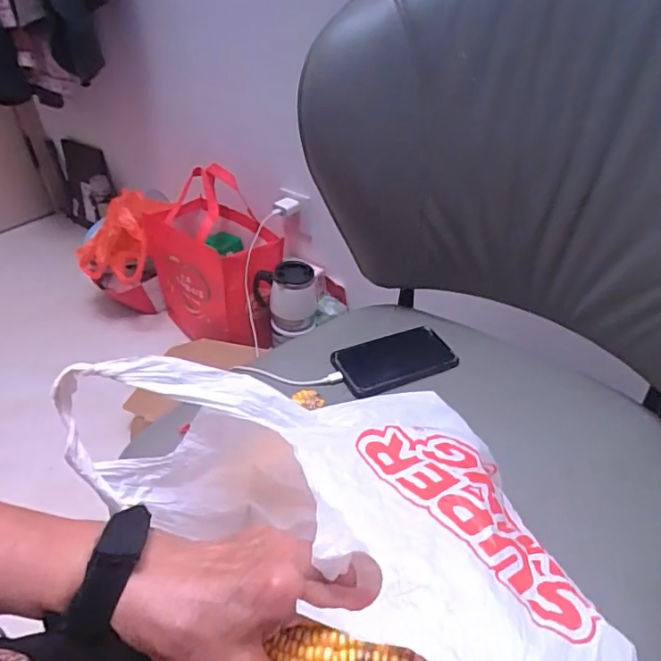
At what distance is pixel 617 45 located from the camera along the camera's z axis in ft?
1.489

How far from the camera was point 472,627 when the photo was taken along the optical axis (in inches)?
8.73

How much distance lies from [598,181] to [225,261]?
727mm

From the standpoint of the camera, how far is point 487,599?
0.230 m

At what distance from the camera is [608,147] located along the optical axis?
0.491 meters

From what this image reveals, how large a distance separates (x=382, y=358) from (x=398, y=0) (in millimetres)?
370

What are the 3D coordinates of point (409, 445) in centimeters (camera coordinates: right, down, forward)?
(5.0, 7.3, 32.3)

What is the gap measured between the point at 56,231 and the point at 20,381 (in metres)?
0.704

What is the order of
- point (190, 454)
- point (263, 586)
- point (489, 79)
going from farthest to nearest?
point (489, 79)
point (190, 454)
point (263, 586)

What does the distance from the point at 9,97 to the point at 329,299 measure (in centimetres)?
100.3

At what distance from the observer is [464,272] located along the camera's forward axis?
0.633m

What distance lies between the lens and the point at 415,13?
54.0 cm

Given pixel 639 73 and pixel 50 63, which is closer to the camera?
pixel 639 73

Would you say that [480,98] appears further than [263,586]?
Yes

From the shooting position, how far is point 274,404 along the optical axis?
0.311 meters

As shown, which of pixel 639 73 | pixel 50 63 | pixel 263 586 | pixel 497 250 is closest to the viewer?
pixel 263 586

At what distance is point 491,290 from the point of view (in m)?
0.636

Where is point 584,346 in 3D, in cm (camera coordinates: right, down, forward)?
(29.8, 1.8, 59.7)

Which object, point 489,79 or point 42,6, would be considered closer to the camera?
point 489,79

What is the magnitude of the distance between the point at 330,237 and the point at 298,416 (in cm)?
82.2

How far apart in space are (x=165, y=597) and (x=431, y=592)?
12.6 centimetres

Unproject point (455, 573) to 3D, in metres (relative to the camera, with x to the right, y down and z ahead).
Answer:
(0.059, 0.114, 0.240)

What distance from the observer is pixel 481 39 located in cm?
49.7
